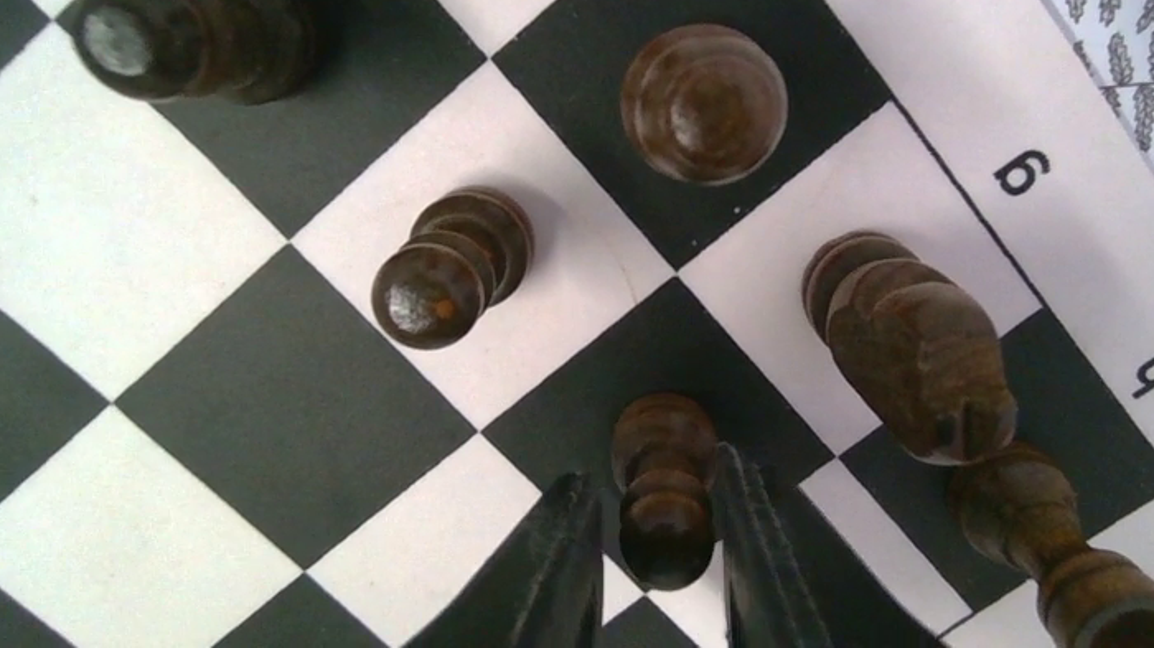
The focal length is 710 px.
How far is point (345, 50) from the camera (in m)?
0.089
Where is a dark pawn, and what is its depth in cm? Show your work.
Location: (195, 37)
Edges: (75, 35), (314, 35)
Size in the image = 314 - 75 = 239 px
Actual size ≈ 2.4 cm
Distance from the camera = focal length · actual size / size in the image = 710 · 2.4 / 239 = 7.1 cm
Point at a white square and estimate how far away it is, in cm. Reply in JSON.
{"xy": [112, 239], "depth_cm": 9.4}
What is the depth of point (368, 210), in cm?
9.4
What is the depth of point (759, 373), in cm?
10.1
